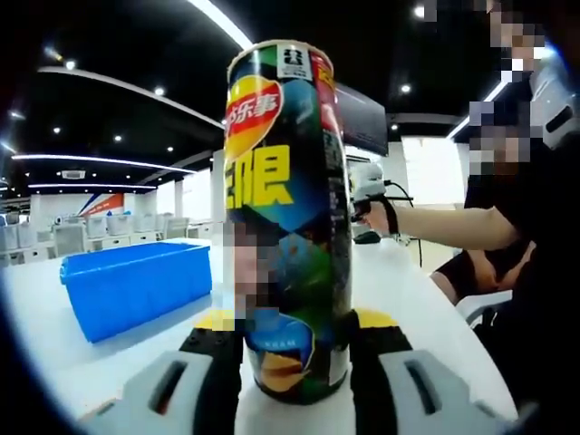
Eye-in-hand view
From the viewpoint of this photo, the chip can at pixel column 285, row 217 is 6.4 cm away.
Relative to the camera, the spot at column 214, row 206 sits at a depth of 454.8 cm.
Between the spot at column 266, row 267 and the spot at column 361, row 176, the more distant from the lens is the spot at column 361, row 176.
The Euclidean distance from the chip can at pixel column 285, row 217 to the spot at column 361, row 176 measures 36.3 cm.
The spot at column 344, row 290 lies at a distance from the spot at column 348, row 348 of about 3.9 cm.
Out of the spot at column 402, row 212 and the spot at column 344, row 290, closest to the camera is the spot at column 344, row 290.
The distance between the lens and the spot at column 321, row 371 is 6.8 cm.
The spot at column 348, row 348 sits 8.1 cm from the camera.
